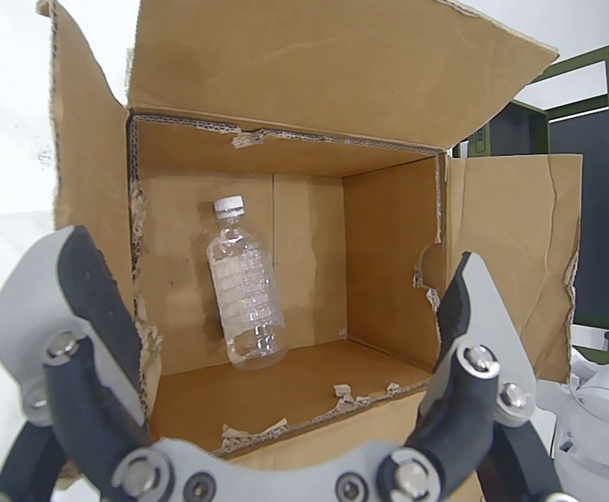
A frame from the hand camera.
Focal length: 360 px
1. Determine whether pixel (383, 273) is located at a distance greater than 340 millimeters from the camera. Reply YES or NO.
YES
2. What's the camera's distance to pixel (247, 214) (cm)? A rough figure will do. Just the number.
42
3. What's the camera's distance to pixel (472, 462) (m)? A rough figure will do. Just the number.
0.07
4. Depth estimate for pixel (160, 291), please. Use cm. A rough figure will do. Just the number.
38
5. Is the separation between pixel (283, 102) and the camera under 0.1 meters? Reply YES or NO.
NO
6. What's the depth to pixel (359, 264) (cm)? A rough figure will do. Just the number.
48
